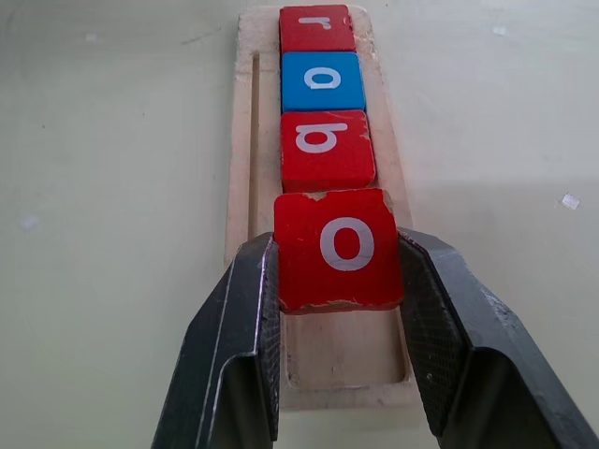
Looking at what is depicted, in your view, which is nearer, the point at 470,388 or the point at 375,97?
the point at 470,388

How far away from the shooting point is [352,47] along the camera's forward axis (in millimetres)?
153

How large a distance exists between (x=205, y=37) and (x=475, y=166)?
129mm

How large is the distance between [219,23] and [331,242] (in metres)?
0.134

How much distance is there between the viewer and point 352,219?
9.6cm

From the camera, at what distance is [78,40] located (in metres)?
0.169

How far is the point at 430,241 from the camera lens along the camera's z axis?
0.085 metres

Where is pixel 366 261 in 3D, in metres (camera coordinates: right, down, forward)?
(0.018, 0.009, 0.090)

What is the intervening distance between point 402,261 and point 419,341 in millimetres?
19

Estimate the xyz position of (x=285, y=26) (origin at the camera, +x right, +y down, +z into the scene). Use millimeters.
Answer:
(-4, -86, 159)

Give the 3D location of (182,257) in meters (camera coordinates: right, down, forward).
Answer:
(-0.035, 0.011, 0.117)

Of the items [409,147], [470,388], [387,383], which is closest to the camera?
[470,388]

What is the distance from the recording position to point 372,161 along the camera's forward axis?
12.5cm

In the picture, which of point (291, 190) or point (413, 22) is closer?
point (291, 190)

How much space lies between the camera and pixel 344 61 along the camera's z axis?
149 mm

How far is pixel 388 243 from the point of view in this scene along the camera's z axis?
9.2cm

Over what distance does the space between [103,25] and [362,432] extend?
0.654 ft

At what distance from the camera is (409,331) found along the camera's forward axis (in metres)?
0.084

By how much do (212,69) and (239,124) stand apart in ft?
0.121

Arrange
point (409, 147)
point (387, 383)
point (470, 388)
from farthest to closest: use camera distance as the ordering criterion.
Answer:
point (409, 147) → point (387, 383) → point (470, 388)

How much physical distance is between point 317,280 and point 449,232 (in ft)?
0.181

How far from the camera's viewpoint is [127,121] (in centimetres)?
14.5

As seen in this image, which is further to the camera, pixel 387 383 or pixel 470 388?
pixel 387 383
